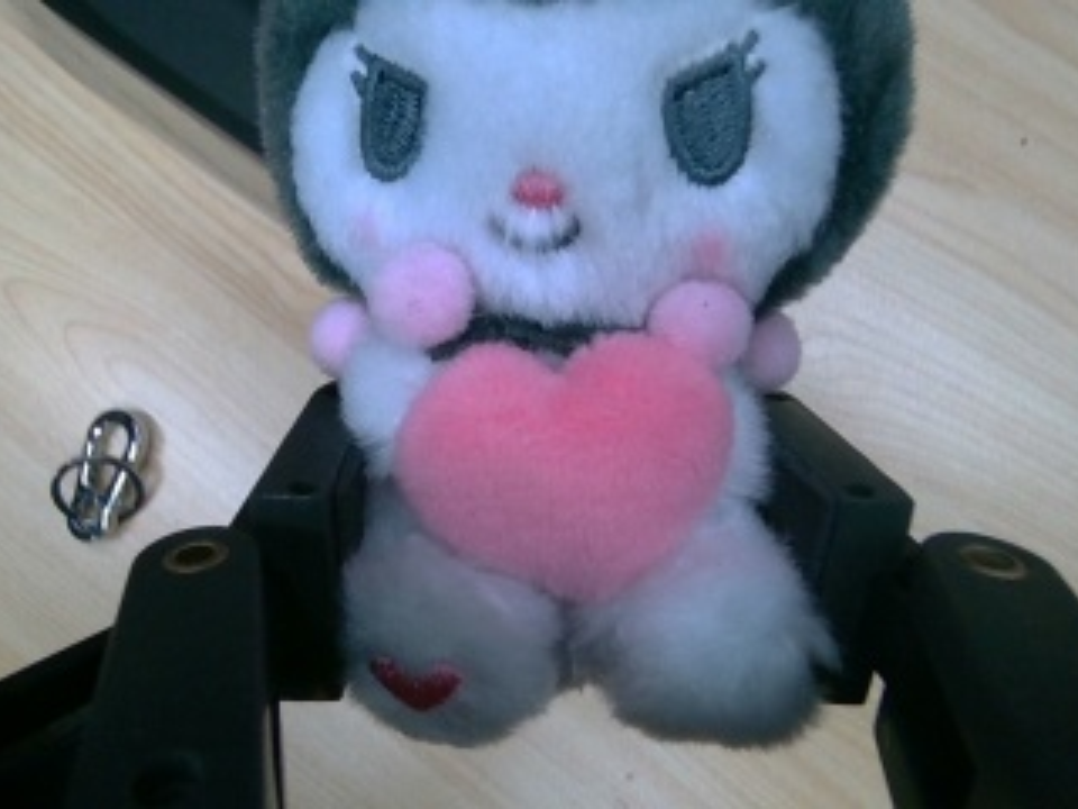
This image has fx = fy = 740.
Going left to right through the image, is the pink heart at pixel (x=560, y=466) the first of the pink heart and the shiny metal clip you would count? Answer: no
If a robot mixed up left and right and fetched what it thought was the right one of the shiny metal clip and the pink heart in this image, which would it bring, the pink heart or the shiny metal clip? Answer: the shiny metal clip
